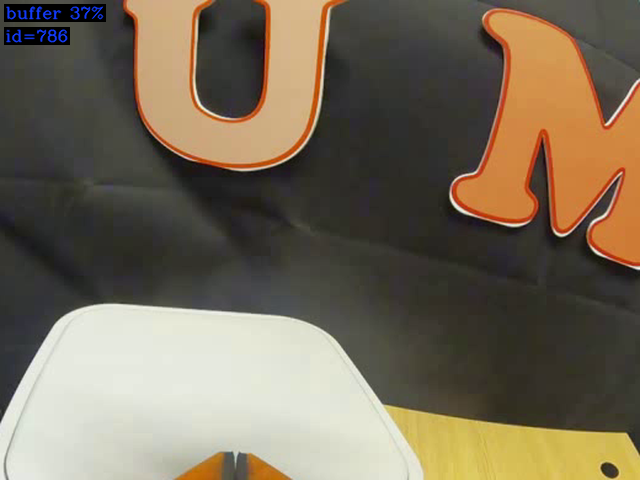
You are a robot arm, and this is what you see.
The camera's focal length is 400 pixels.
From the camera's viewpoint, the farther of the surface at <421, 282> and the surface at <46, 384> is the surface at <421, 282>.
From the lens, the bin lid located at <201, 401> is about 19.4cm away.
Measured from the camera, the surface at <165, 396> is 18.9cm away.
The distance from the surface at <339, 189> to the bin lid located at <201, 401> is 38.7cm.
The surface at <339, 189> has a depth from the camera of 52.5cm.
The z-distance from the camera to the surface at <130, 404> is 17.3cm.
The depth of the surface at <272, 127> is 50.4cm.
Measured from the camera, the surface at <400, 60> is 45.2cm away.
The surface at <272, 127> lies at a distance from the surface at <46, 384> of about 43.8cm.
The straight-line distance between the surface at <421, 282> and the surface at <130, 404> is 45.0cm.
